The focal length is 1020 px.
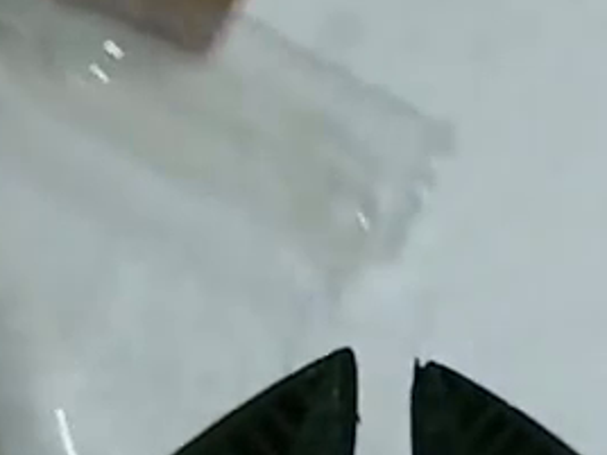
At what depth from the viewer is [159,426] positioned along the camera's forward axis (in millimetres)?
237

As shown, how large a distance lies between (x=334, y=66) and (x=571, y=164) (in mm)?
79

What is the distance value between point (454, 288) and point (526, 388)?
0.110ft

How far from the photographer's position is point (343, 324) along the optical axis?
10.27 inches

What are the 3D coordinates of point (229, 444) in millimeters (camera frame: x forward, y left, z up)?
(117, 8, -24)

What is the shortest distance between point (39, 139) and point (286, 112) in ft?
0.211

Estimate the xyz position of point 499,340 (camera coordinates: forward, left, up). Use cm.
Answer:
(27.2, -5.3, -3.1)

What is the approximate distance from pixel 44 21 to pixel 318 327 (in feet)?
0.343

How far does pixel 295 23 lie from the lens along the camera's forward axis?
300 millimetres

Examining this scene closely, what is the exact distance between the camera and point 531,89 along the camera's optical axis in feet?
1.041

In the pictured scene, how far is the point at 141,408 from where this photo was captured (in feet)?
0.779

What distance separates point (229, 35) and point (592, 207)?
0.385 feet

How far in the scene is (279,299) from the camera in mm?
259

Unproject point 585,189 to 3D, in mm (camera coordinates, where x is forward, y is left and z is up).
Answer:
(305, -86, 12)

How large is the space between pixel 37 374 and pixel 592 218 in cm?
16.2

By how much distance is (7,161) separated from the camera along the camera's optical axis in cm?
25.5

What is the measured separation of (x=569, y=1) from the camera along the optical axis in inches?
13.41

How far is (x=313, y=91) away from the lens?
29.2 centimetres
